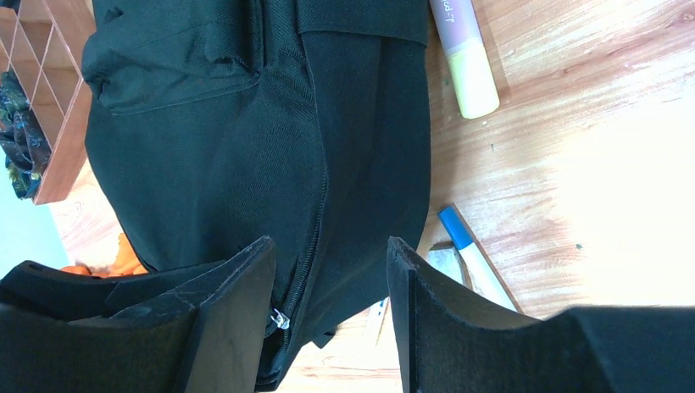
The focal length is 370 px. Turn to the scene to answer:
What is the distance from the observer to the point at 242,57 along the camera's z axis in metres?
0.196

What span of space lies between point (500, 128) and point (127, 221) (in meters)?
0.314

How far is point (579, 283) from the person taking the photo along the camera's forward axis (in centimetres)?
22.8

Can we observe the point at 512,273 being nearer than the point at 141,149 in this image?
Yes

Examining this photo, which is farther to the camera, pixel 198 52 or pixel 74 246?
pixel 74 246

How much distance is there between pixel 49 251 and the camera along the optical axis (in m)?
0.743

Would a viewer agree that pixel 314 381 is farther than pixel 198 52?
Yes

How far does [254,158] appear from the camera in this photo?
0.201 metres

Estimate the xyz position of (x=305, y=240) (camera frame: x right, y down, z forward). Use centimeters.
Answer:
(-2.3, 2.4, 19.8)

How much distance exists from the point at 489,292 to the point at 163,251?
0.833 ft

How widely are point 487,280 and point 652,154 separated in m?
0.122

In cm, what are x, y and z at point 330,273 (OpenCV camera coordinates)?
(-1.0, 4.5, 21.4)

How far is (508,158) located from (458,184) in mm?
38

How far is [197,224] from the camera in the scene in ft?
0.792

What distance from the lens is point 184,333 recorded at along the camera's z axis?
0.064m

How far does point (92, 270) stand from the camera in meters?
0.670

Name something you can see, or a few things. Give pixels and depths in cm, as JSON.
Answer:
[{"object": "blue-capped pen", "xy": [472, 254], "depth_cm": 25.8}, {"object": "yellow-capped marker", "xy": [464, 55], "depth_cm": 22.5}, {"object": "zipper slider", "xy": [280, 319], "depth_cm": 21.9}]

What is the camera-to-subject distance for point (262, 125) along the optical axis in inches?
7.72
